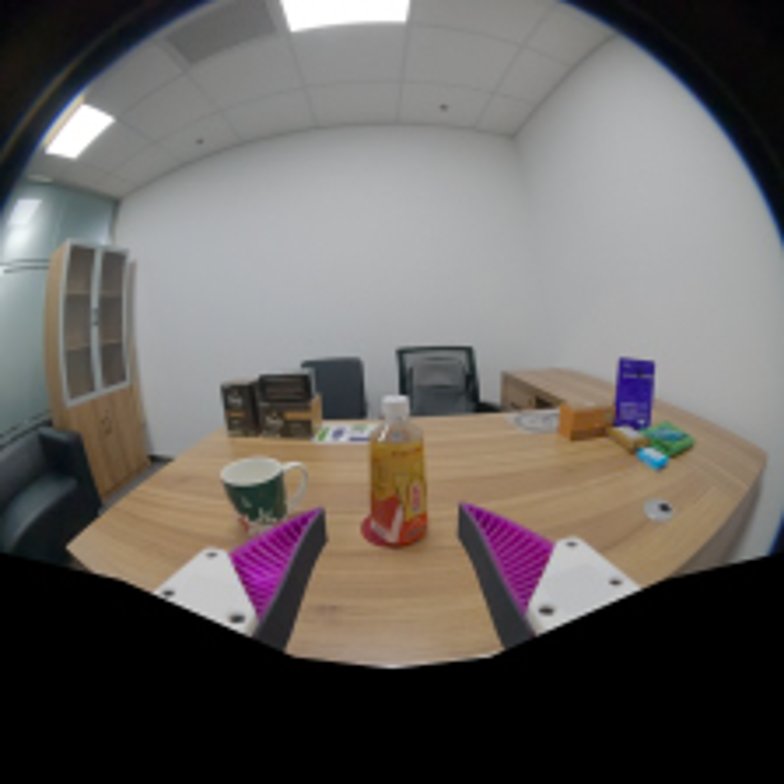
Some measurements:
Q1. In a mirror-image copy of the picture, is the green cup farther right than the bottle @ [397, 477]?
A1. Yes

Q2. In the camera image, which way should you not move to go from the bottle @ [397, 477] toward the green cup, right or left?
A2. Right

